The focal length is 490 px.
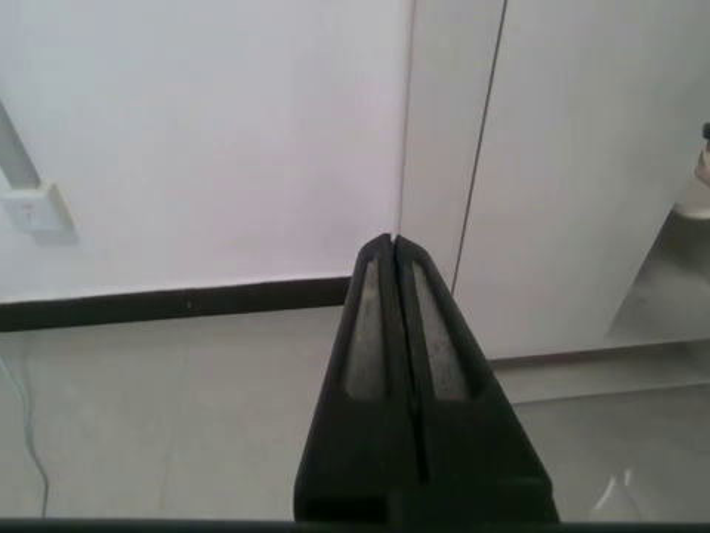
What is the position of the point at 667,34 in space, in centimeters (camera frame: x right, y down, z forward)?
(25.0, -18.5, 38.5)

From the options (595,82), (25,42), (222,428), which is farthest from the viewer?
(222,428)

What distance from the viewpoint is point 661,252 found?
2.571 ft

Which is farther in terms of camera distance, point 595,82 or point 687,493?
point 687,493

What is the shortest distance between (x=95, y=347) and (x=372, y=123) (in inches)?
21.98

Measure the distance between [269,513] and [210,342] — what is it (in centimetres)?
29.0

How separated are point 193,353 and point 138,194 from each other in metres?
0.261

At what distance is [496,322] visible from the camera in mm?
586

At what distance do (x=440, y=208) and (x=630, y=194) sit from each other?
0.197 m

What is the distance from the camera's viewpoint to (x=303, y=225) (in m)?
0.740

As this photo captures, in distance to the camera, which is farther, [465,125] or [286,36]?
[286,36]

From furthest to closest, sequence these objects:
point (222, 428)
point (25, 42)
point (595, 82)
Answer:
point (222, 428) > point (25, 42) > point (595, 82)

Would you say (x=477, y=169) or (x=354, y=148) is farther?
(x=354, y=148)

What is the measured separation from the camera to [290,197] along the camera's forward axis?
0.708 metres

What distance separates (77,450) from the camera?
66.3 cm

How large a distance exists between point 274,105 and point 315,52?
3.33 inches

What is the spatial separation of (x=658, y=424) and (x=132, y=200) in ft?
2.762

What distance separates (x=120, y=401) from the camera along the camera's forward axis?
0.712 metres

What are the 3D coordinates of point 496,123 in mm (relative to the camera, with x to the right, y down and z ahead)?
(119, -120, 408)

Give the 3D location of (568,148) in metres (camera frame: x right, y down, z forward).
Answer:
(0.194, -0.107, 0.438)

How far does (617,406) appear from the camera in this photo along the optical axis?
739mm

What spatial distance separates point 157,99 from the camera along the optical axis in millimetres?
599

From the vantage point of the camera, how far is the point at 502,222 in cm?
48.1
